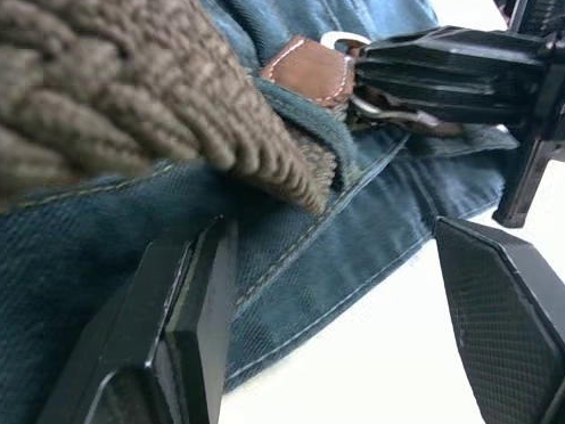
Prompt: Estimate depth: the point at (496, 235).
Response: Approx. 80 millimeters

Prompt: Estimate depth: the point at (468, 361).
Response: Approx. 81 millimeters

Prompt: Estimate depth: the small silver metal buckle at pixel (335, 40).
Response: Approx. 177 millimeters

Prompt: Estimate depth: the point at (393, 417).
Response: Approx. 155 millimeters

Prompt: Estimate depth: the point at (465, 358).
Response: Approx. 83 millimeters

